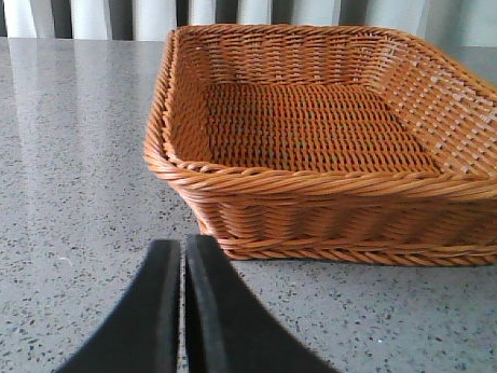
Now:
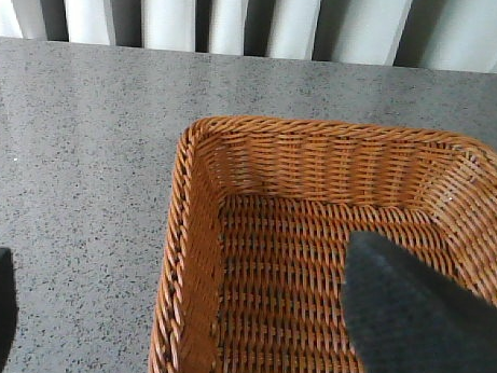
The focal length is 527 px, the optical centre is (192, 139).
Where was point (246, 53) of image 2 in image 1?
hidden
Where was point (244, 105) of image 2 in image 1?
hidden
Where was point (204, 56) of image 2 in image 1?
hidden
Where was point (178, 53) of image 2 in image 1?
[163, 40]
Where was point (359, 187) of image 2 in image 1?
[310, 72]
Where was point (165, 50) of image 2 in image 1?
[153, 41]
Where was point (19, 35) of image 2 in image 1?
[34, 35]
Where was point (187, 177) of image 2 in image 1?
[174, 44]
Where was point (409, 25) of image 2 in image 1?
[344, 9]
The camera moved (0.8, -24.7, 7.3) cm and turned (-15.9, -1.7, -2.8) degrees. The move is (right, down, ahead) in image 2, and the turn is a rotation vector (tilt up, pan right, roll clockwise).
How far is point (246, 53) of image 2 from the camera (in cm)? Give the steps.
Match in image 1: hidden, so can't triangulate
Depth by eye ≈ 63.9 cm
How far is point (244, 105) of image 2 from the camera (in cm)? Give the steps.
Match in image 1: hidden, so can't triangulate
Depth by eye ≈ 54.9 cm
